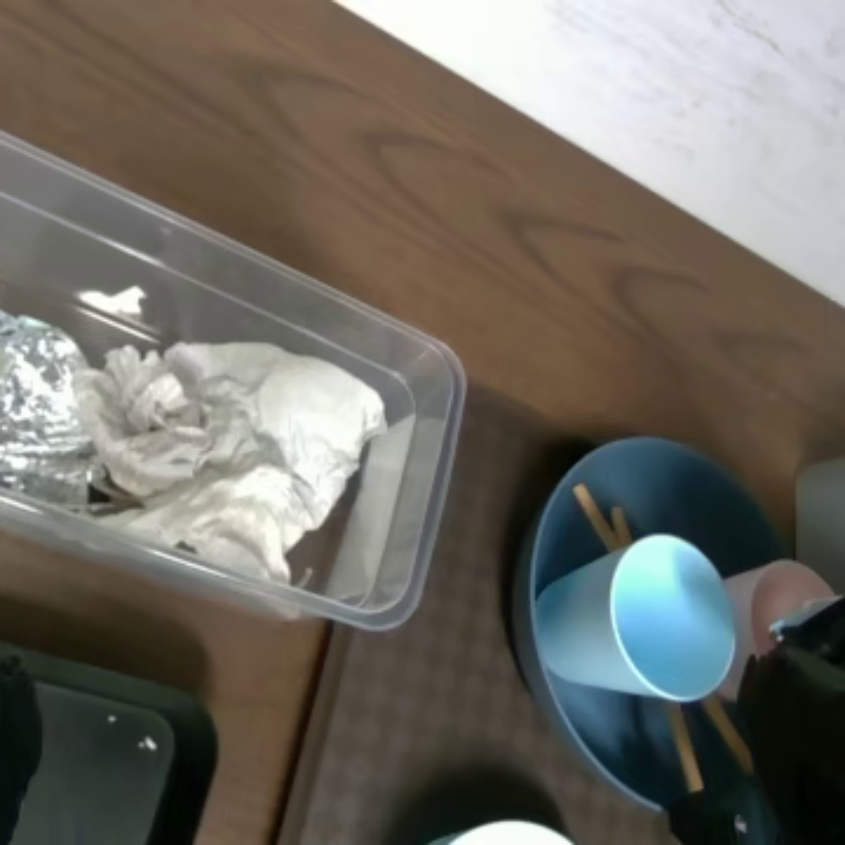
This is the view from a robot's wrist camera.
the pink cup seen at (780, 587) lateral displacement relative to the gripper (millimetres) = 205 to the right
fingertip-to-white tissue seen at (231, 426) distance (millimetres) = 273
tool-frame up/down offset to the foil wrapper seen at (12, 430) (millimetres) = 74 down
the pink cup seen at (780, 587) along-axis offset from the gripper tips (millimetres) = 246
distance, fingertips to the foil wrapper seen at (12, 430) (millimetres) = 281
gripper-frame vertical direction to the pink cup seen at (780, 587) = down
